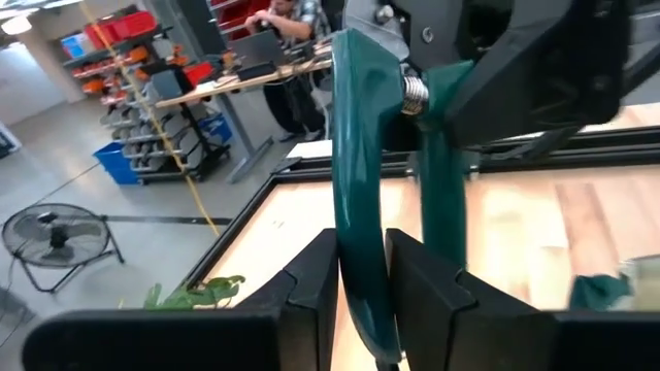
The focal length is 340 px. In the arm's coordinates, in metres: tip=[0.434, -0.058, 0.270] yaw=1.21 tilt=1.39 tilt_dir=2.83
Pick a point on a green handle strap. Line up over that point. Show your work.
Green handle strap: at (367, 93)
Where the gripper would land: (363, 246)
Gap right in the image ≈ 0.012 m
Gap up in the image ≈ 0.012 m
Image right, in the arm's axes = (cos(yaw), sin(yaw)) = (cos(1.21), sin(1.21)) = (0.353, 0.936)
Image up, in the arm's axes = (-sin(yaw), cos(yaw)) = (-0.936, 0.353)
Move = gap right × image right + gap up × image up = 0.012 × (0.353, 0.936) + 0.012 × (-0.936, 0.353) = (-0.007, 0.015) m
Goal = tip + move = (0.434, -0.058) + (-0.007, 0.015) = (0.427, -0.043) m
Distance to move = √((-0.007)² + 0.015²) = 0.017 m
Lined up to begin with (within 0.02 m)? 0.017 < 0.02, so yes
